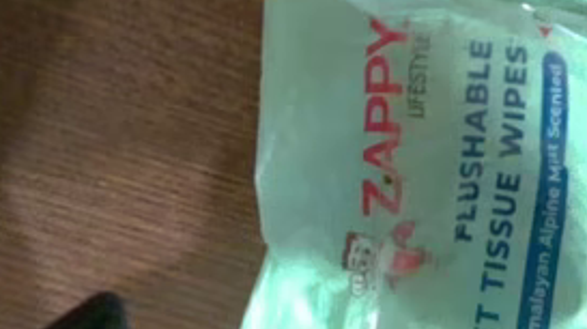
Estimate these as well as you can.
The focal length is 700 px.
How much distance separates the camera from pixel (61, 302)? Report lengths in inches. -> 5.7 in
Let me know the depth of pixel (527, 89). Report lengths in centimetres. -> 10.6 cm
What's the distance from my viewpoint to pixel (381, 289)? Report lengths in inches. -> 4.5 in
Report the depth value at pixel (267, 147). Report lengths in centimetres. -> 11.8 cm
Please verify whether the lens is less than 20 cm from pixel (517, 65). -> yes
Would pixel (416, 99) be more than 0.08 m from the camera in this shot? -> yes
